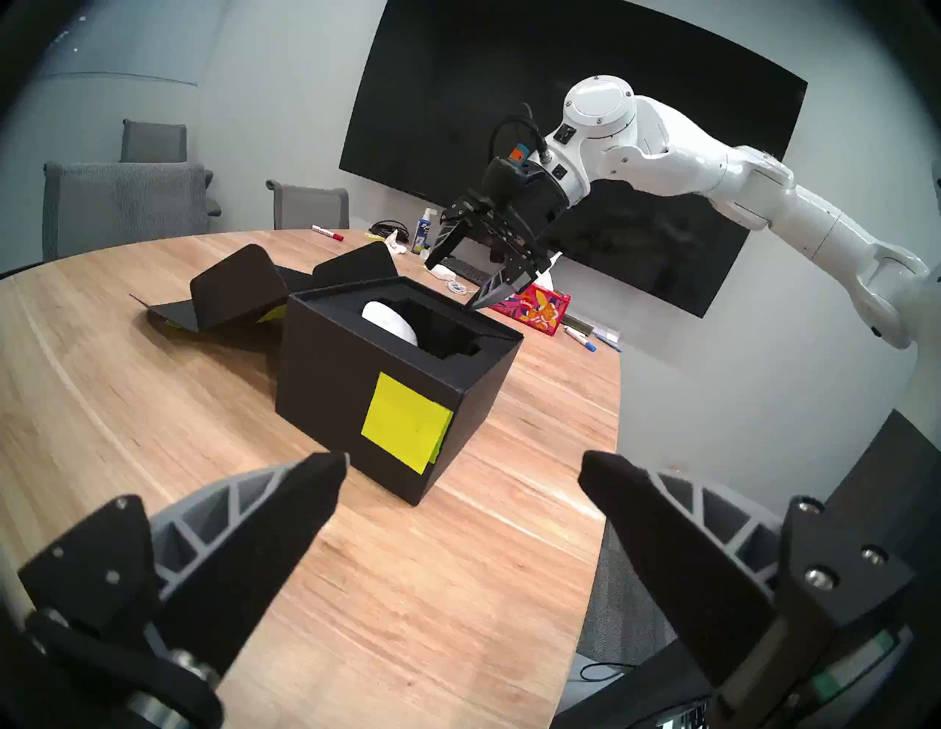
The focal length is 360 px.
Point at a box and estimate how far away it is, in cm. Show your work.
Position in the image: (540, 307)
Opposite edges: (522, 322), (538, 286)
Span in pixels = sqrt((538 - 522)^2 + (322 - 286)^2) = 39 px
True span: about 11.8 cm
Depth = focal length * true span / span in pixels = 360 * 11.8 / 39 = 108.9 cm
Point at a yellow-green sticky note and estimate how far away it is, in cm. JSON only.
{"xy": [406, 423], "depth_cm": 35.3}
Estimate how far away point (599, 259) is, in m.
1.304
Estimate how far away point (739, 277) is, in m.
1.241
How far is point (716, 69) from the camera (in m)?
0.963
